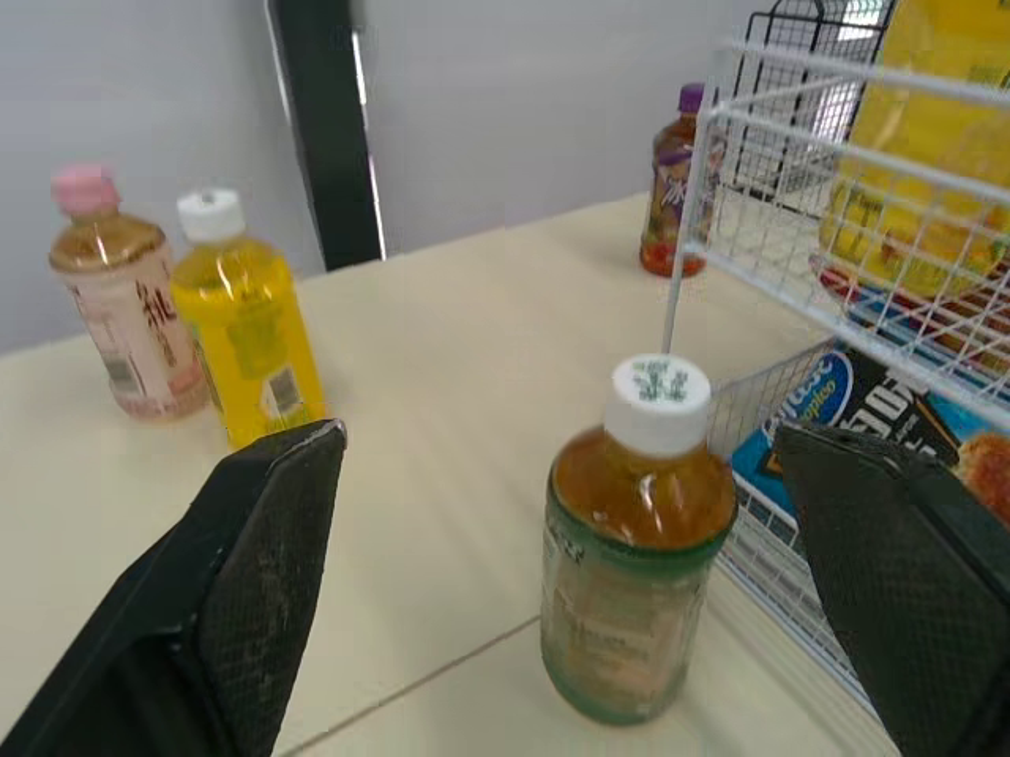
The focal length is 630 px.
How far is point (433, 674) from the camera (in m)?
0.276
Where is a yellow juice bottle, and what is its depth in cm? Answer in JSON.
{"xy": [232, 284], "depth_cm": 31.5}
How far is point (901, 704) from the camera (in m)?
0.072
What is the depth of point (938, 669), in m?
0.066
